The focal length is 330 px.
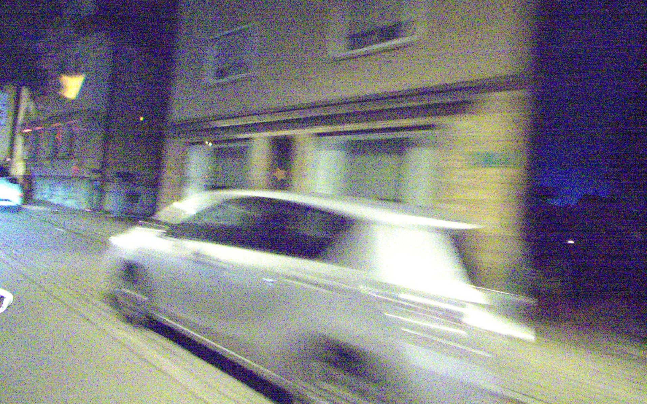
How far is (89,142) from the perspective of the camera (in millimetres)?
13669

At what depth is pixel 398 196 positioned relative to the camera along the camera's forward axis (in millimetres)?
6657

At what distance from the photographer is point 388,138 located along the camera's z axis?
6733 millimetres

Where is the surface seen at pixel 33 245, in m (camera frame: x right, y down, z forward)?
(-6.03, 0.69, 6.88)

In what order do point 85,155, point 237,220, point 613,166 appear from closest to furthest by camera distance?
point 237,220
point 85,155
point 613,166

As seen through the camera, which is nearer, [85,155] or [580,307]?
[580,307]

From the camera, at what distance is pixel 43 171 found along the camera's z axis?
16.1 m

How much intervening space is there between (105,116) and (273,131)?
1032 cm

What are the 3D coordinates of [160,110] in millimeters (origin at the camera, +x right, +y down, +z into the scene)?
(-7923, -4665, 16021)

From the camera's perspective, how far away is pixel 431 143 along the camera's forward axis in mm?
6223

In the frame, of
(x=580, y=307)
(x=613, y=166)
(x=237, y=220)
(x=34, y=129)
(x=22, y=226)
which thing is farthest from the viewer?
(x=613, y=166)

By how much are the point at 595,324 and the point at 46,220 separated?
1403 cm

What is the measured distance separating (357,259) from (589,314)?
639cm

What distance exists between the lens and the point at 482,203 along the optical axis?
5318 millimetres

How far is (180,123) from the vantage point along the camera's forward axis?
975 centimetres

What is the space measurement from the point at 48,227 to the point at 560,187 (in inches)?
589

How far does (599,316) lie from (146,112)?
58.0 feet

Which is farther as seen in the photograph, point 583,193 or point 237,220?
point 583,193

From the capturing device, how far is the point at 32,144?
56.5 feet

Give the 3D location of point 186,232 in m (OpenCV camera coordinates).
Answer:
(-1.37, 0.21, 3.30)

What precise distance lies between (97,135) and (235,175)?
858cm

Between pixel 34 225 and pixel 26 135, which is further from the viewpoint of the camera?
pixel 26 135

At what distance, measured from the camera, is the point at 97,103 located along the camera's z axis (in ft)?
45.4
